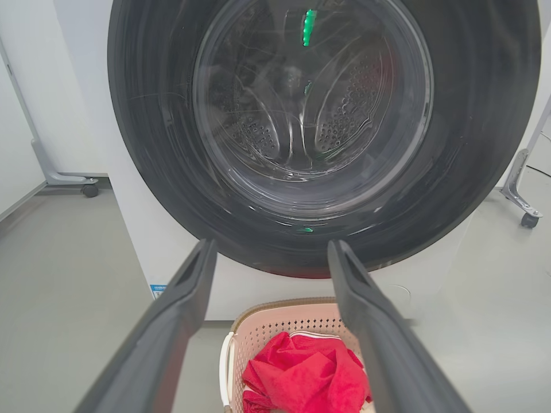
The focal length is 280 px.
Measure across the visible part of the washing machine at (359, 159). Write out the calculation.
True size ≈ 50.8 cm
Opposite edges: (105, 159), (510, 159)
Size in the image = 510 − 105 = 405 px
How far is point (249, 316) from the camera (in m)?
0.47
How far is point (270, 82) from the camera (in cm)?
38.2
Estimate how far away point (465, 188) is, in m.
0.34
